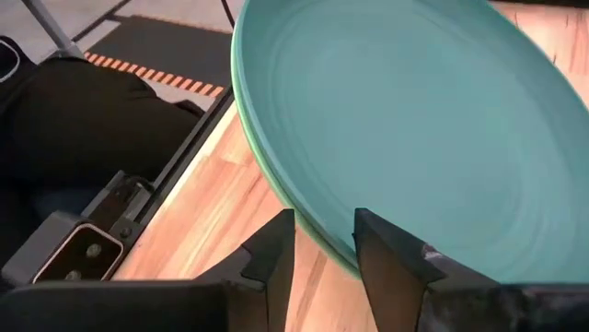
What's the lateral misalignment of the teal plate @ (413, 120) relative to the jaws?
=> right: 6.1 centimetres
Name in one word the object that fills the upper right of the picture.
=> Plate
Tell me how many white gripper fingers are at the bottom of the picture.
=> Two, but they're black, not white
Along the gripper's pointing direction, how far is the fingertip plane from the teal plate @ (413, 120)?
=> 8.1 centimetres
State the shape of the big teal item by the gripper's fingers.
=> Round, with a raised rim
